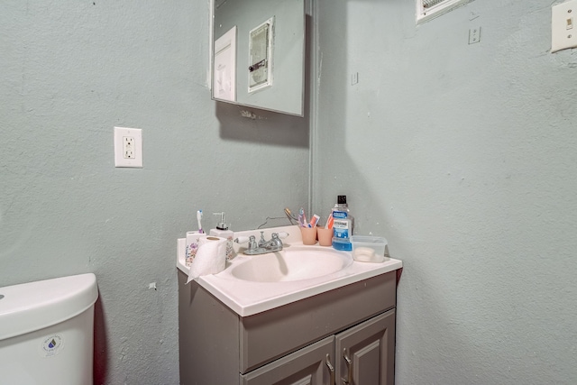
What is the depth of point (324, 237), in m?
1.075
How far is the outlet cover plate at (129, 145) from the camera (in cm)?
80.2
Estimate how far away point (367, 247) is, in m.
0.883
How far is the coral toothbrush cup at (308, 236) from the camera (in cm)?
109.4
